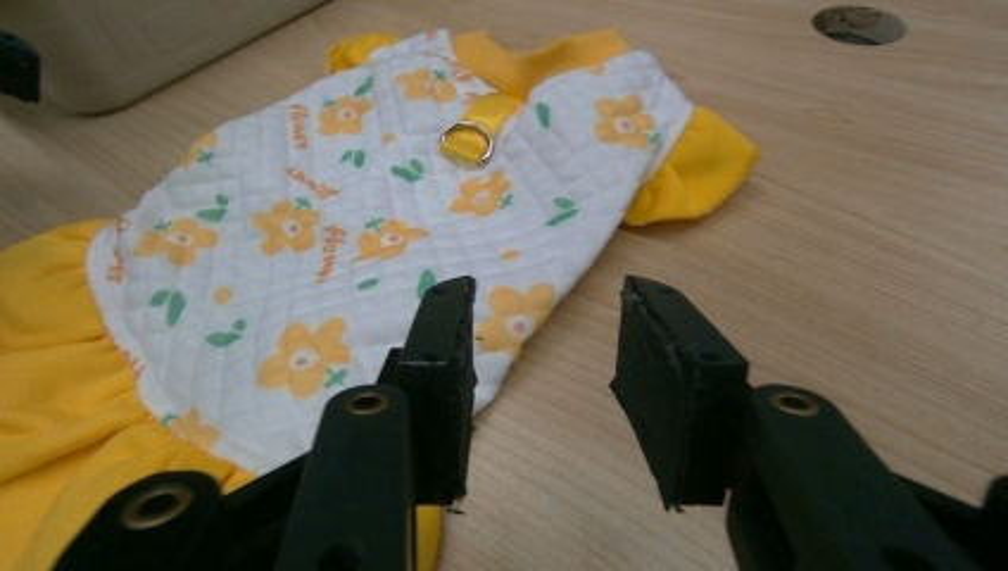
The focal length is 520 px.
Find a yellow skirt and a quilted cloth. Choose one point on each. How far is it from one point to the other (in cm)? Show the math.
Yellow skirt: pixel (86, 443), depth: about 16.6 cm
Quilted cloth: pixel (265, 270), depth: about 20.3 cm
Offset in the image plane: about 7.0 cm
Depth offset = 20.3 - 16.6 = 3.7 cm
Distance = sqrt(offset in the image plane^2 + depth offset^2) = sqrt(7.0^2 + 3.7^2) = 7.9 cm
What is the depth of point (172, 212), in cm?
21.9
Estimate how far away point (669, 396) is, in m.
0.077
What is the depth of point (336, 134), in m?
0.247
